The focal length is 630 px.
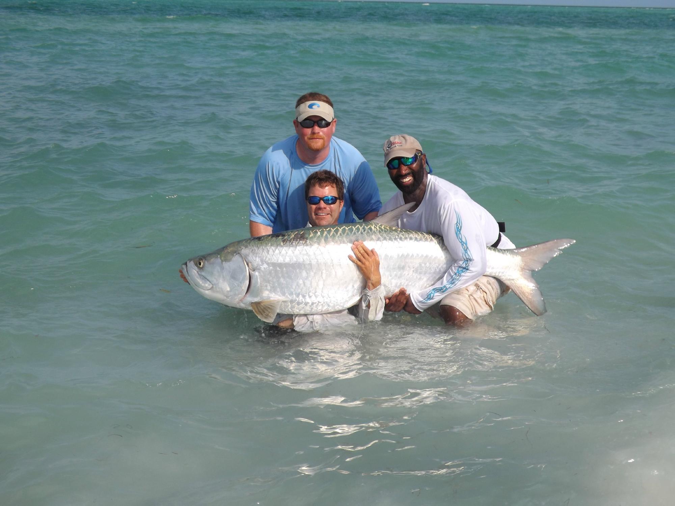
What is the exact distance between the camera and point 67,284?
6047mm

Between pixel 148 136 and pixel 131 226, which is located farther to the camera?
pixel 148 136

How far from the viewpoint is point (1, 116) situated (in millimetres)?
11516

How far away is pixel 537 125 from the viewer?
12.2m

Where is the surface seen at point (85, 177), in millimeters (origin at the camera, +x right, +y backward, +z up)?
(-3669, -9094, 1097)

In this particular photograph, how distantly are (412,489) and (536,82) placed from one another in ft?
50.8

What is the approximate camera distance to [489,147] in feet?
35.4

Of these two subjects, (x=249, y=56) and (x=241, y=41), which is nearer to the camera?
(x=249, y=56)

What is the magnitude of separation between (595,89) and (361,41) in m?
14.3

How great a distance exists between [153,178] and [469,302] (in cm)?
583

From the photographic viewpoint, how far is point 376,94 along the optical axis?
14.9 m

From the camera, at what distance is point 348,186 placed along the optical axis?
18.1 feet

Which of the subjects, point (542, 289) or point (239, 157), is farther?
point (239, 157)

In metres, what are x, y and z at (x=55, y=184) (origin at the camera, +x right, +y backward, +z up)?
(-3.96, -8.77, 0.96)

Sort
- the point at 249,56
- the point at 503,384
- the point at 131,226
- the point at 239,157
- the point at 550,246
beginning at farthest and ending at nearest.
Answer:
the point at 249,56
the point at 239,157
the point at 131,226
the point at 550,246
the point at 503,384

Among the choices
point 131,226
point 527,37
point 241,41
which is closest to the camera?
point 131,226

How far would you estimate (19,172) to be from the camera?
8.93 metres

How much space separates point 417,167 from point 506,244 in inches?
48.1

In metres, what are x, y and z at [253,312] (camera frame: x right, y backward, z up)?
(-0.68, -5.12, -0.49)

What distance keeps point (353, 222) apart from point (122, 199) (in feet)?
15.0

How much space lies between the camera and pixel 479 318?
17.4ft

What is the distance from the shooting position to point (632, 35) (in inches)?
1464

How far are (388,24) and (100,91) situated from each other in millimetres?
32452
